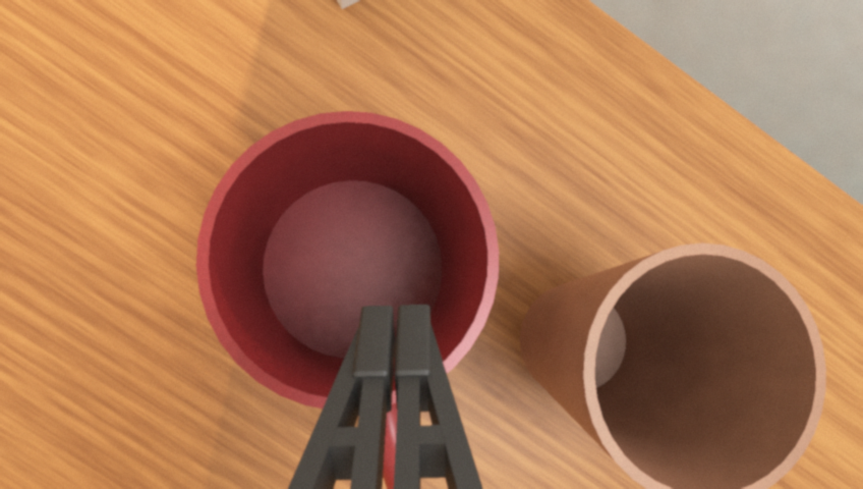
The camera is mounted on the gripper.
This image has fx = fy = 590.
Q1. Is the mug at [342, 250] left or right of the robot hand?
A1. left

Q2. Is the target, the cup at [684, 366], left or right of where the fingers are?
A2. right

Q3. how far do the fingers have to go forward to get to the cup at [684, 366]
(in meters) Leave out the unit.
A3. 0.074

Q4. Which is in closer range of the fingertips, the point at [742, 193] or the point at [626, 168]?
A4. point at [626, 168]

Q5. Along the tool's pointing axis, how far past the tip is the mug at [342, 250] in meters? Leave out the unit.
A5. 0.121

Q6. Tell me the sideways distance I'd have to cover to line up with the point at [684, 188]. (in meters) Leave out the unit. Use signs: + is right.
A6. +0.123

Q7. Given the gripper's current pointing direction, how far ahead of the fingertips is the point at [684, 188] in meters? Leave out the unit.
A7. 0.154

